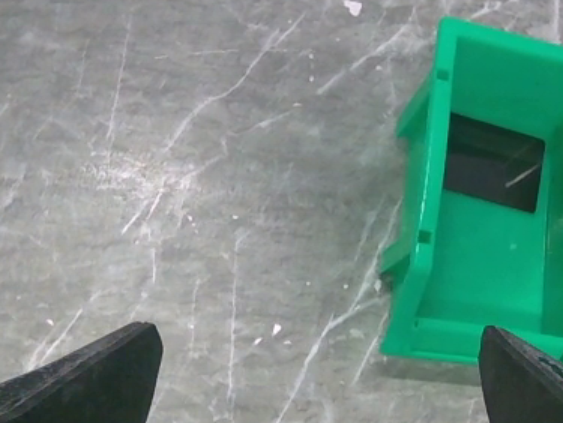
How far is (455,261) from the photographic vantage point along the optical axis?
1.189 feet

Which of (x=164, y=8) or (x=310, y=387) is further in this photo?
(x=164, y=8)

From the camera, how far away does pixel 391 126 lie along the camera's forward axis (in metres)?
0.386

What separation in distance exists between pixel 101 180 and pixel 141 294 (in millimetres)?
72

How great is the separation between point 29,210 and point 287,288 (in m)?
0.155

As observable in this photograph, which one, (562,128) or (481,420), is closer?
(481,420)

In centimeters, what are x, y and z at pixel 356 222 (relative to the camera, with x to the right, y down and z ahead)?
(4.7, 0.7, 36.6)

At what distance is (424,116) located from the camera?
33.7 cm

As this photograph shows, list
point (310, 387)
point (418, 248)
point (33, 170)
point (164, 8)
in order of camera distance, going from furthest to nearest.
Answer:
point (164, 8) > point (33, 170) > point (310, 387) > point (418, 248)

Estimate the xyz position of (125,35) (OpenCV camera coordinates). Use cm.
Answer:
(-9.6, -10.9, 38.9)

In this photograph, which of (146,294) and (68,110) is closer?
(146,294)

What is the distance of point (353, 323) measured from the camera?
34.9 centimetres

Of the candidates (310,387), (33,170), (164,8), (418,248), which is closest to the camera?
(418,248)

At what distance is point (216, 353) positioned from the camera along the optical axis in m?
0.339

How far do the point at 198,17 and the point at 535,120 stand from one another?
22.7cm

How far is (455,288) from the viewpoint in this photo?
1.174ft

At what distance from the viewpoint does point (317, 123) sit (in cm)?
38.3

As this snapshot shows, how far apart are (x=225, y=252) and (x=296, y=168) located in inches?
2.71

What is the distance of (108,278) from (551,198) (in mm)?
283

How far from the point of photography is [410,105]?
1.171 ft

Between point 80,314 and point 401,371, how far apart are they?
189 mm

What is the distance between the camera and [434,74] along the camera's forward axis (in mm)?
311

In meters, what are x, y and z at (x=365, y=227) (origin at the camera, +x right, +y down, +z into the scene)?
(0.053, 0.010, 0.366)
